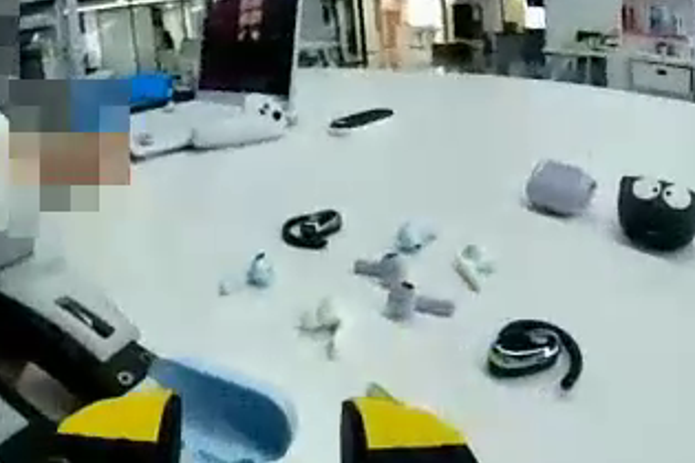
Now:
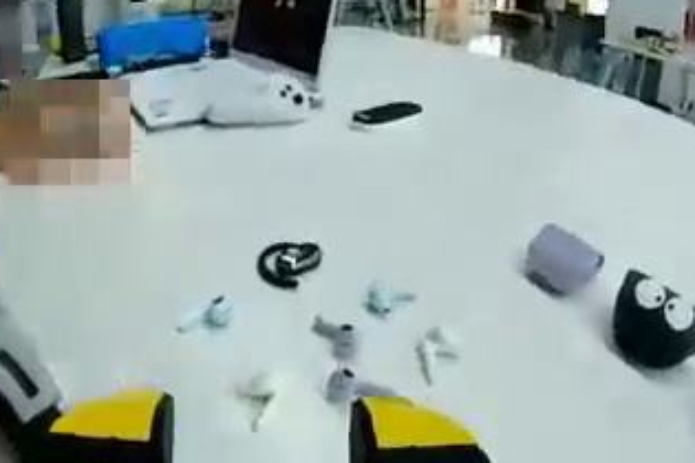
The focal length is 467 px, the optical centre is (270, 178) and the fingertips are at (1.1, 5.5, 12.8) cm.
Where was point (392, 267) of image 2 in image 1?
[411, 215]
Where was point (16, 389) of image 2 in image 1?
[88, 331]
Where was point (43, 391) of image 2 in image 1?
[119, 329]
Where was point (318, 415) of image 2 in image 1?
[387, 334]
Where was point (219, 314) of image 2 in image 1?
[261, 272]
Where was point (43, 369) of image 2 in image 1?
[115, 311]
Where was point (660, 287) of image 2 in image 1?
[654, 182]
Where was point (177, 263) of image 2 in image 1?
[199, 250]
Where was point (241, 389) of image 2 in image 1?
[306, 322]
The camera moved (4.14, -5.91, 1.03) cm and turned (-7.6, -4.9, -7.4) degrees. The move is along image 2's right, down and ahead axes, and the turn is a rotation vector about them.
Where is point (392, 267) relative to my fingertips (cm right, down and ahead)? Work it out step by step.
In image 1: (411, 215)
Lens distortion: small
Without the rotation = (411, 215) rotated by (7.6, 4.9, 7.4) degrees = (453, 174)
Parallax in y = 174 − 267 = -93 px
Pixels from centre = 174 − 178 = -4 px
Depth = (focal length × move down − pixels from centre × move ahead) / parallax = (467 × (-5.91) − (-4) × 1.03) / (-93) = (-2759.97 − (-4.12)) / (-93) = -2755.85 / (-93) = 29.6 cm
Right of the camera ≈ 8.1 cm
Down from the camera ≈ 5.9 cm
Offset = (right, down, depth) − fingertips = (8.1, 5.9, 29.6) − (1.1, 5.5, 12.8) = (7.0, 0.4, 16.8) cm
Would closing now pinch that exact spot? no
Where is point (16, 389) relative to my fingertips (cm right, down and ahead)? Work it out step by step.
In image 1: (88, 331)
Lens distortion: too large to triangulate
Depth by eye ≈ 14.8 cm
Right of the camera ≈ -9.8 cm
Down from the camera ≈ 8.2 cm
Offset = (right, down, depth) − fingertips = (-9.8, 8.2, 14.8) − (1.1, 5.5, 12.8) = (-10.9, 2.7, 2.0) cm
Would closing now pinch that exact spot? no
